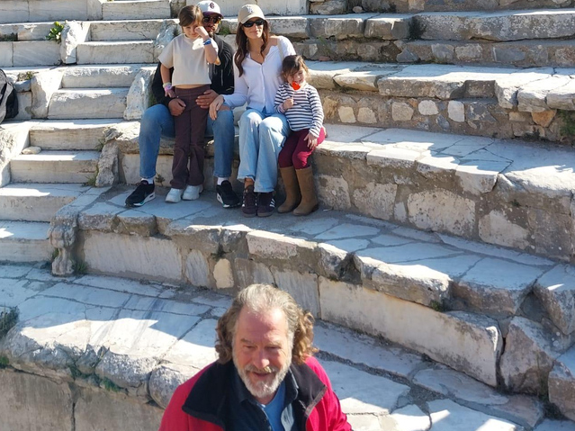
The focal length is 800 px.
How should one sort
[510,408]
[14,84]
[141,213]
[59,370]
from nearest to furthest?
1. [510,408]
2. [59,370]
3. [141,213]
4. [14,84]

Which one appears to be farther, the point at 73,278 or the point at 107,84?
the point at 107,84

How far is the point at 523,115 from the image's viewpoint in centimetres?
514

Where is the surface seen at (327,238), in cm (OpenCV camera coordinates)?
(25, 14, 491)

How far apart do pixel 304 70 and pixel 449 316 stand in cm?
215

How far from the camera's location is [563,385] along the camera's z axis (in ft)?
12.4

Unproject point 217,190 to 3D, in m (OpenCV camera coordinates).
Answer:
(-0.50, -0.18, 5.72)

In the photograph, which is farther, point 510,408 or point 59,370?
point 59,370

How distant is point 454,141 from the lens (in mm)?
5387

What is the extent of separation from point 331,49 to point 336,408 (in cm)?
454

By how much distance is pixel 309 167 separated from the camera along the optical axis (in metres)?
5.35

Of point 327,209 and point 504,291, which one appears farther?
point 327,209

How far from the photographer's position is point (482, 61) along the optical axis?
6.17m

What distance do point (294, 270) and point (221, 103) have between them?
4.84ft

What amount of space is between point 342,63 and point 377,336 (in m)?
2.96

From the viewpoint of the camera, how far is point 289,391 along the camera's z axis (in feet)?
9.26

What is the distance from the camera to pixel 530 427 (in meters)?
3.76

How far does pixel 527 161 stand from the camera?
4775 mm

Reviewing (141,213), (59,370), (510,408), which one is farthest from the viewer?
(141,213)

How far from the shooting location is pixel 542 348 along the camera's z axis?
3.89 meters

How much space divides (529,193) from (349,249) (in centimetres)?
105

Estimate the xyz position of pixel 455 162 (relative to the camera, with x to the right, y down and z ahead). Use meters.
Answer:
(1.02, -0.32, 4.88)

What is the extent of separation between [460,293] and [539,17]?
271 cm
